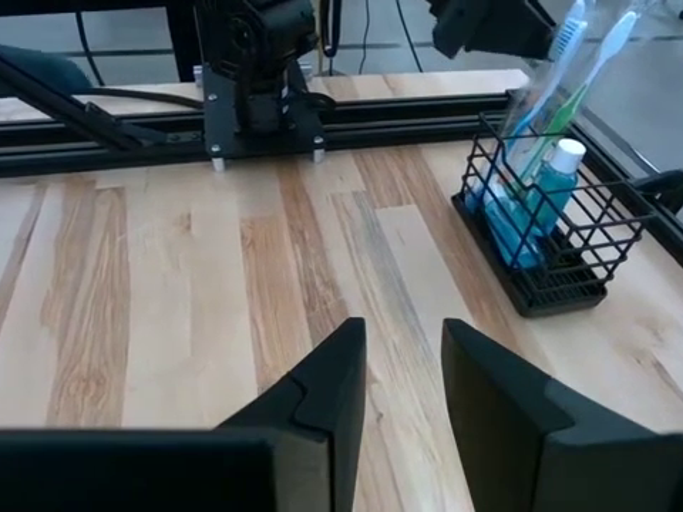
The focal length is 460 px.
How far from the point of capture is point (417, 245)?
0.427m

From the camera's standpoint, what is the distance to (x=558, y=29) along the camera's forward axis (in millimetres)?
341

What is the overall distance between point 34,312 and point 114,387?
3.92 inches

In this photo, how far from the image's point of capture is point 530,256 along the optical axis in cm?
38.4

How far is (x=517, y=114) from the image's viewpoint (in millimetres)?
387

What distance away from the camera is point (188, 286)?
38.2cm

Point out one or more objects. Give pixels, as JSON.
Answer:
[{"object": "blue tube", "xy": [541, 201]}]

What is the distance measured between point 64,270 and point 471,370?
0.398 m

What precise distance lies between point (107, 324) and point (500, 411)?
0.349m

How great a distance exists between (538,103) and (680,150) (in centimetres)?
247.5

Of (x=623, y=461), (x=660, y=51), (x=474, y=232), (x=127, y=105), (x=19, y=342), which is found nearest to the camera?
(x=623, y=461)

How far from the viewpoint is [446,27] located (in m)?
0.285

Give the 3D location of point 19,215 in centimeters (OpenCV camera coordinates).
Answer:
(-29.4, -3.7, 42.9)

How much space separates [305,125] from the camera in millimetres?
510

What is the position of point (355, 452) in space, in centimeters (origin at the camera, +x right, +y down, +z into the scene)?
(0.3, 3.6, 8.4)

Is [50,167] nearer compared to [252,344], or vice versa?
[252,344]

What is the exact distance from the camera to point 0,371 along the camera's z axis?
1.058 feet

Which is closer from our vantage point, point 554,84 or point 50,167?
point 554,84
